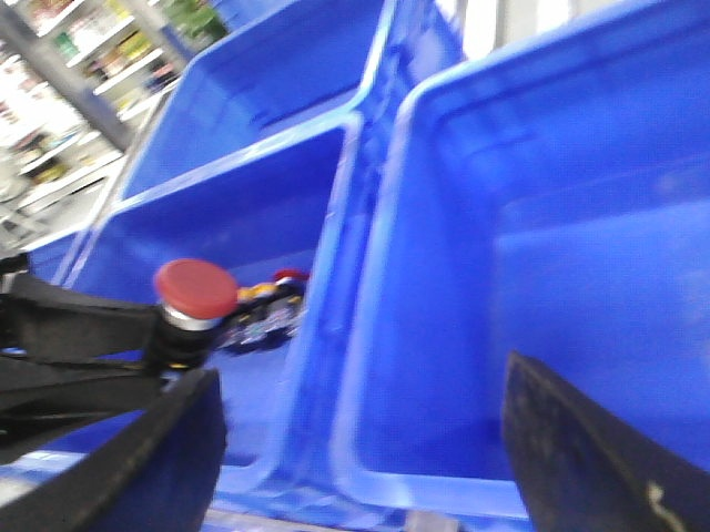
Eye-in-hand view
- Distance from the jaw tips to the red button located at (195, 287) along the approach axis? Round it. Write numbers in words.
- thirteen centimetres
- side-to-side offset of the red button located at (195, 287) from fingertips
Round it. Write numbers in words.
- left seven centimetres
